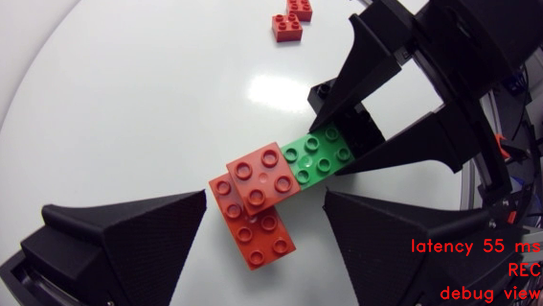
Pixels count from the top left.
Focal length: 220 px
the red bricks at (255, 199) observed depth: 11.4 cm
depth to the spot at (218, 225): 18.0 cm
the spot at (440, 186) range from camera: 19.6 cm
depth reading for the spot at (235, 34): 24.3 cm
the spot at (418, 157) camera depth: 9.1 cm
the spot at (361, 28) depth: 9.2 cm
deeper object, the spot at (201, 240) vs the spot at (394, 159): The spot at (201, 240)
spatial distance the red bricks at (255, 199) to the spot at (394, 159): 7.7 cm
